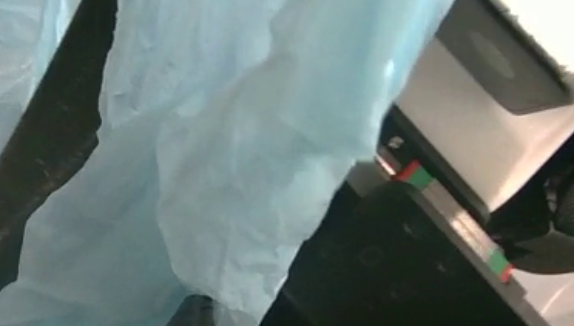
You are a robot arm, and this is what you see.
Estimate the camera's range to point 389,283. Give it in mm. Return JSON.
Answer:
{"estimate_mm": 144}
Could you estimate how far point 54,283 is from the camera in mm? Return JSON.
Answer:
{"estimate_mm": 153}
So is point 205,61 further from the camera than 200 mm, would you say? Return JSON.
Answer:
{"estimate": false}
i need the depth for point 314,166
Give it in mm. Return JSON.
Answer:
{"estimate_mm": 120}
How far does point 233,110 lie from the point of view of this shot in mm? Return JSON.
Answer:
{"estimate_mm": 124}
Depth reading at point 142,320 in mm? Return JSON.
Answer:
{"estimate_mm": 151}
